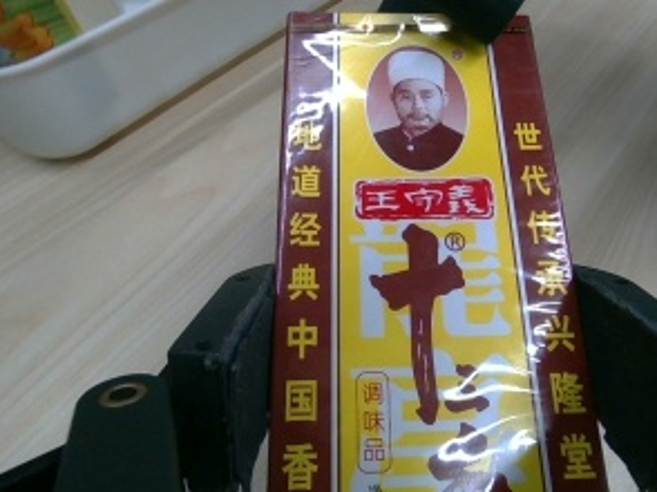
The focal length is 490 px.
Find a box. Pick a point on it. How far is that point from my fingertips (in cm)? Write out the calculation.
Where the fingertips would meet: at (426, 296), depth ≈ 11.2 cm
Box: at (436, 430), depth ≈ 7.3 cm
Ahead = object depth − fingertip depth = 7.3 − 11.2 = -3.9 cm
Right of the fingertips ≈ -0.2 cm
Down from the fingertips ≈ 1.8 cm
Total distance = √(ahead² + right² + down²) = √((-3.9)² + (-0.2)² + 1.8²) = 4.3 cm
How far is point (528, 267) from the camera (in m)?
0.084
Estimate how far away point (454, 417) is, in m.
0.074
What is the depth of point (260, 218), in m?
0.199
